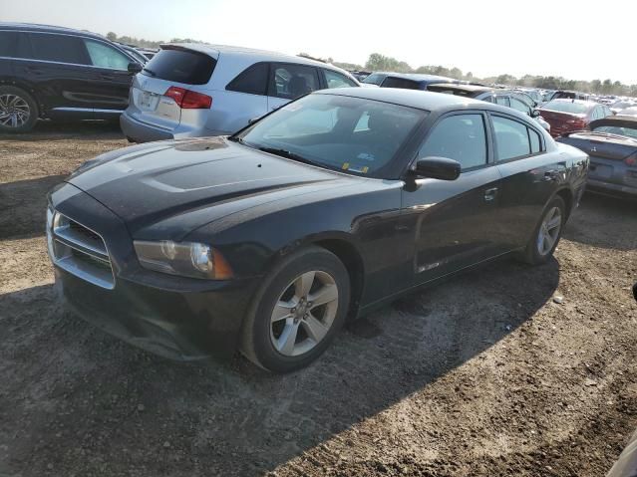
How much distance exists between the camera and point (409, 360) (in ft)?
10.9

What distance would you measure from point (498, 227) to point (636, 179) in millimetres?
4423

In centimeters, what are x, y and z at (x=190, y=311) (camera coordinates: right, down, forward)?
(-61, 35, 249)

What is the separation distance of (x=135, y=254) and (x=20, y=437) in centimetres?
95

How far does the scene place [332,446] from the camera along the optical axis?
253 cm

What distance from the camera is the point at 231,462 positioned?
235 cm

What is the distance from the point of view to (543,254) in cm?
525

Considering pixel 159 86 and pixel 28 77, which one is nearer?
pixel 159 86

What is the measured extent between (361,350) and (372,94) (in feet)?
6.70

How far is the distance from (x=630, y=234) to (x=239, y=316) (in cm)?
614

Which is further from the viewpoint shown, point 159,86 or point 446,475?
point 159,86

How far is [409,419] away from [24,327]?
7.65 feet

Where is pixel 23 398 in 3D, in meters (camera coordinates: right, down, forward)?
(-1.46, 0.79, 2.59)

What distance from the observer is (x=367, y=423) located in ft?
8.92

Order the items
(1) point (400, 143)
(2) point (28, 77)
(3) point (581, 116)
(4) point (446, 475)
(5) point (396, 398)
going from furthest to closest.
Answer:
(3) point (581, 116), (2) point (28, 77), (1) point (400, 143), (5) point (396, 398), (4) point (446, 475)

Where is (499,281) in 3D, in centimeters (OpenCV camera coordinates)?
(168, 40, 484)

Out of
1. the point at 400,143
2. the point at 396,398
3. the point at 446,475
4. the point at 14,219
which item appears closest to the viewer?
the point at 446,475

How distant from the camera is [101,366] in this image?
2.88m

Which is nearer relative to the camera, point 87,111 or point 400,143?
point 400,143

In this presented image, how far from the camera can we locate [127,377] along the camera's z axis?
2.81 m

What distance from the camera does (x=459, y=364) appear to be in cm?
339

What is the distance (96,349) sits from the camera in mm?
3034

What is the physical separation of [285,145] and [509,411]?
2.29 metres
